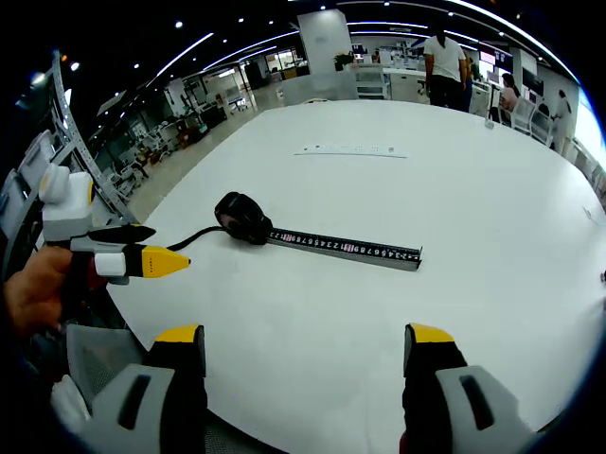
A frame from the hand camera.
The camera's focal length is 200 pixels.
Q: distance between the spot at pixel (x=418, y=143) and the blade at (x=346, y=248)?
40.8 cm
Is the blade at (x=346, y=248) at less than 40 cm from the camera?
Yes
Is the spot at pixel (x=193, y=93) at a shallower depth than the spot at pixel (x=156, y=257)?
No
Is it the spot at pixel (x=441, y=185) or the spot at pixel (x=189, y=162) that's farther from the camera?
The spot at pixel (x=189, y=162)
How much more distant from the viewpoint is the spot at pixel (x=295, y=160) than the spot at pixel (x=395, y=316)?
28.3 cm
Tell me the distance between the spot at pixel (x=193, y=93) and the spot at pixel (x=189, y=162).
309.4 cm
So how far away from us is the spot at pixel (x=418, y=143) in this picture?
45.1 cm
